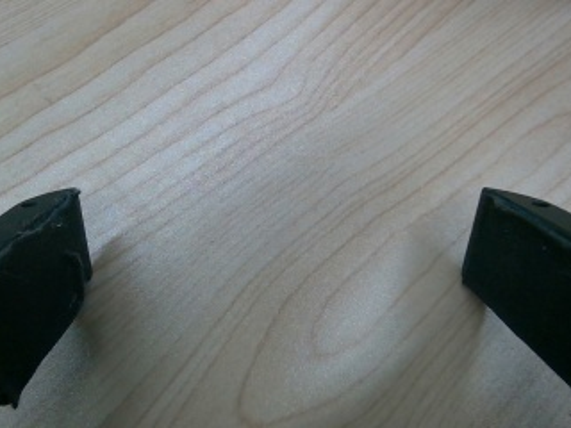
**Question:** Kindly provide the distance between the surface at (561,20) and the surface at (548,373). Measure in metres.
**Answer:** 0.115

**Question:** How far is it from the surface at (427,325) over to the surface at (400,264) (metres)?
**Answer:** 0.015

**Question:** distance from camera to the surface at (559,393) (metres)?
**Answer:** 0.092

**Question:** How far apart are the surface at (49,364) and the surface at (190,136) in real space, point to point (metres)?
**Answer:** 0.067

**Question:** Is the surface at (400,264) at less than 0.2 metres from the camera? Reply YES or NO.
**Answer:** YES

